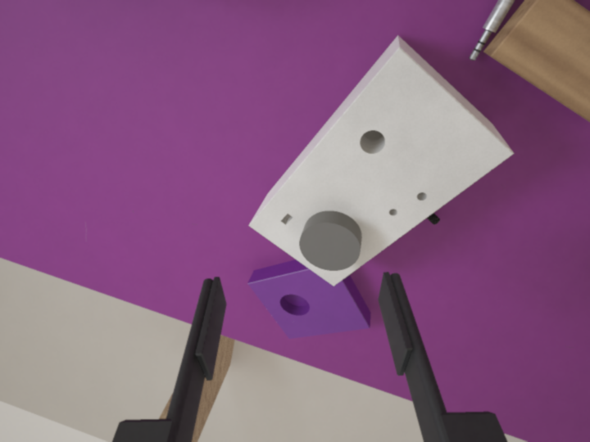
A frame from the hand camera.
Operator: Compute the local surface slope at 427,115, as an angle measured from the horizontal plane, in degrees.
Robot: 0
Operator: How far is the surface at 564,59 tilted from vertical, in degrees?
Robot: 90
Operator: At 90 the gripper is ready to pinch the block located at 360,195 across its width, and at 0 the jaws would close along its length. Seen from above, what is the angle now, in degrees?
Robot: 52
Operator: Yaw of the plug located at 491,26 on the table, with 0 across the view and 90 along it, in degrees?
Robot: 73
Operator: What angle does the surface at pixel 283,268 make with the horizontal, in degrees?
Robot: 90
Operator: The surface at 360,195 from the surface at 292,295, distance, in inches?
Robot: 6
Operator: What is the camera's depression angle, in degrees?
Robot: 52
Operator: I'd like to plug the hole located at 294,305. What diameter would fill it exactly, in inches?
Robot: 1
